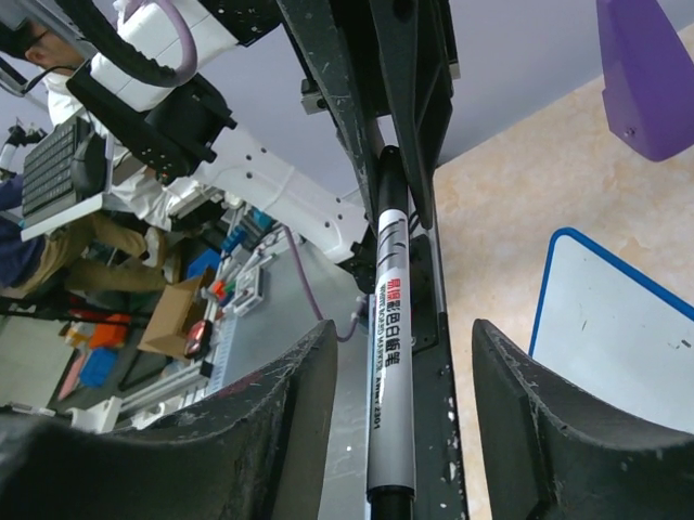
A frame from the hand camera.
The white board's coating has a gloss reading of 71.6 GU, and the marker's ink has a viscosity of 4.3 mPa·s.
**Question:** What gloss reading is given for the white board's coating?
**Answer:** 71.6 GU

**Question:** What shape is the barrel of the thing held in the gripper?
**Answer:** It is a long, slim cylinder.

**Question:** How far should you strafe to line up with the marker near (393, 326)? I need it in centimeters.
**Answer:** 0.3 to the left

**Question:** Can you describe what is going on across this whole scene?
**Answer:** A robot arm with black gripper fingers holds a marker with a silver-grey barrel upright, while another set of dark fingers sits open in the foreground. A blue-edged white board lies on a beige surface to the right. In the tilted background there is a cluttered work area with a keyboard, a cardboard box and a seated person.

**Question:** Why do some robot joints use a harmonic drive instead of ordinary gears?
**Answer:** A harmonic drive gives a high gear reduction with almost no backlash in a compact space.

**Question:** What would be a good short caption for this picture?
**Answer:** Two robot grippers and a marker

**Question:** Distance, please: fingertips to the board near (653, 347). I need it in centimeters. Leave out the unit.
**Answer:** 22.1

